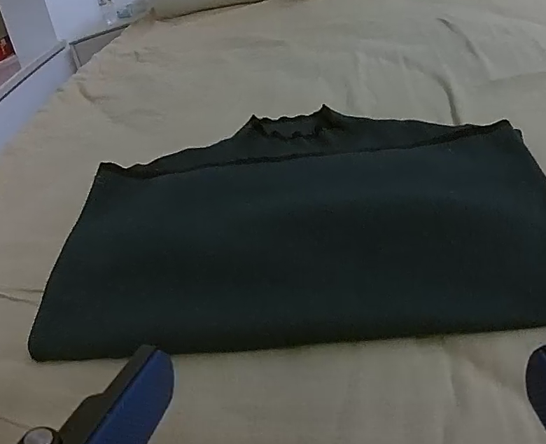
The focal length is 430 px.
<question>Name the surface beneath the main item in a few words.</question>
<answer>A beige cloth, like a bedsheet.</answer>
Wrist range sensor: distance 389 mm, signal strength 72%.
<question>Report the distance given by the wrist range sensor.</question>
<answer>The wrist range sensor reads 389 mm.</answer>
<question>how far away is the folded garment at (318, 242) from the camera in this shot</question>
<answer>33.2 cm</answer>
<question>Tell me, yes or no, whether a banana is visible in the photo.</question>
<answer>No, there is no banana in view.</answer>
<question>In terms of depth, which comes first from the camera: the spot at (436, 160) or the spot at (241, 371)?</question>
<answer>the spot at (241, 371)</answer>
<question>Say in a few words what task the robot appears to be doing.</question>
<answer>Folding a garment.</answer>
